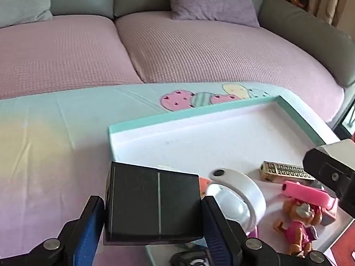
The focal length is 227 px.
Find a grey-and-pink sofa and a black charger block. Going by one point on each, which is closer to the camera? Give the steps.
Grey-and-pink sofa: at (78, 52), depth ≈ 45.8 cm
Black charger block: at (153, 207), depth ≈ 10.9 cm
Depths: 10.9 < 45.8
Answer: black charger block
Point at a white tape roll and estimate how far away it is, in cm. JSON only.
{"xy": [239, 197], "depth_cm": 16.7}
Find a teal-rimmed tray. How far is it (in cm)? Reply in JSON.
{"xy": [180, 118], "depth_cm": 28.6}
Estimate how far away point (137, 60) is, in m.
0.511
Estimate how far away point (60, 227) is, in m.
0.195
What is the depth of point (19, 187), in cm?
21.6
